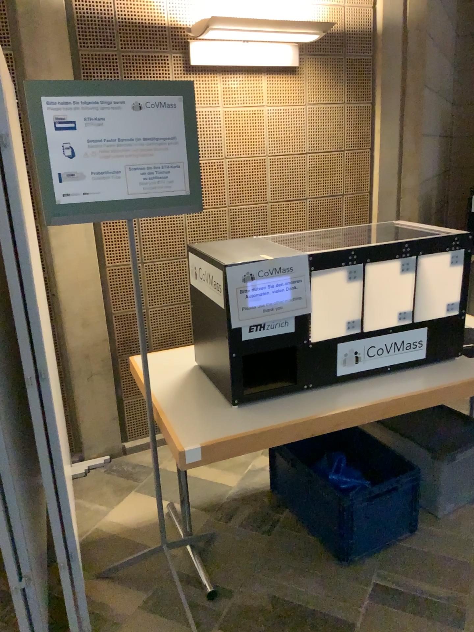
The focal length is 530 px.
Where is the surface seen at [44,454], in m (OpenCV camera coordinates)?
(-0.54, 0.41, 1.49)

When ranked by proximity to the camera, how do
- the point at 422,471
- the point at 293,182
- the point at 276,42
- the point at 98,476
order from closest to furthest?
the point at 422,471 < the point at 276,42 < the point at 98,476 < the point at 293,182

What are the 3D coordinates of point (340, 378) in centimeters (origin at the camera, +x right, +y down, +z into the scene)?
(40, 26, 199)

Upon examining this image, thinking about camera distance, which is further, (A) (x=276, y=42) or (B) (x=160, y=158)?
(A) (x=276, y=42)

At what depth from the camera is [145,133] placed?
1.62 m

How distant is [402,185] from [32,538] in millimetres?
2799

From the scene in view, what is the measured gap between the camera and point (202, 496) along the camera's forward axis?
2527 mm

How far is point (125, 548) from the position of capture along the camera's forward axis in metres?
2.24

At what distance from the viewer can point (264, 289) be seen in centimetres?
176

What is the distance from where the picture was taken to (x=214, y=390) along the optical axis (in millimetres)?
1987

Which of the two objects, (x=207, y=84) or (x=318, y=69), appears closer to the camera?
(x=207, y=84)

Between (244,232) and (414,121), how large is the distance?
1.28m

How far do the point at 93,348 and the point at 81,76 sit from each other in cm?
132

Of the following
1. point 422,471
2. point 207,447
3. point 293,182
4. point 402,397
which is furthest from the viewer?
point 293,182

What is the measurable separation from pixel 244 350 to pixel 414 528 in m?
1.18

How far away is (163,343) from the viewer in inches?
114

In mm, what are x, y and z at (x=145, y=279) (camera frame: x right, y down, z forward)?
(-477, -159, 2781)

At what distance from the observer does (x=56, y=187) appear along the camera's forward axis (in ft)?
5.10

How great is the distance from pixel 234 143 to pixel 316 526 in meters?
1.93

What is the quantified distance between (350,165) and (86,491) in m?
2.33

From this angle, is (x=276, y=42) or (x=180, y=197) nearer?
(x=180, y=197)

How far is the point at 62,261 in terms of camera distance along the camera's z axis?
2.59 m

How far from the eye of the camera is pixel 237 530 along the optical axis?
230cm
